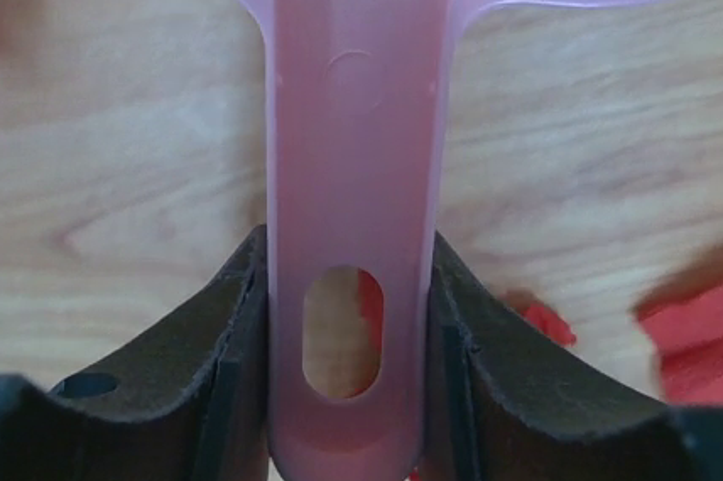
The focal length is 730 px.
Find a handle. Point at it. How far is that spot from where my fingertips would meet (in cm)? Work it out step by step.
Where the fingertips would meet: pixel (347, 238), depth ~ 14.9 cm
Handle: pixel (358, 26), depth ~ 11.0 cm
Forward = object depth - fingertip depth = 11.0 - 14.9 = -3.9 cm
Right of the fingertips ~ 0.2 cm
Down from the fingertips ~ -3.6 cm
Straight-line distance = sqrt(forward**2 + right**2 + down**2) = sqrt((-3.9)**2 + 0.2**2 + (-3.6)**2) = 5.3 cm
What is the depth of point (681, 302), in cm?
15.6
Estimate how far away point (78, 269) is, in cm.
15.6
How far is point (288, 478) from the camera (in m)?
0.117
